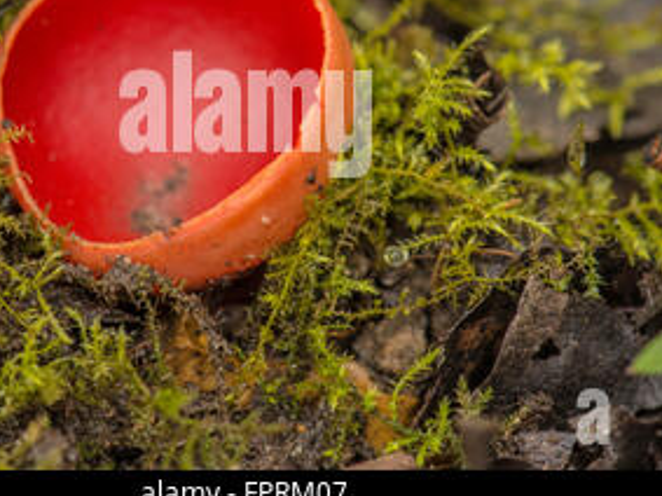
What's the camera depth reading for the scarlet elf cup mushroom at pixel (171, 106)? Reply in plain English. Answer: I'd estimate 161 millimeters.
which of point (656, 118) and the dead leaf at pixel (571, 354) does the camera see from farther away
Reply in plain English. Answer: It would be point (656, 118).
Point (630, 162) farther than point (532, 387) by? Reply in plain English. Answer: by 29 millimeters
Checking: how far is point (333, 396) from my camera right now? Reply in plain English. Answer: Its depth is about 133 millimeters.
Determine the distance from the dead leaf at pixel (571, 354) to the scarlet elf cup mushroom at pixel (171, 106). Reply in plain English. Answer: The distance is about 50 millimeters.
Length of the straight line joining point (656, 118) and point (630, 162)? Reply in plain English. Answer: It comes to 7 millimeters.
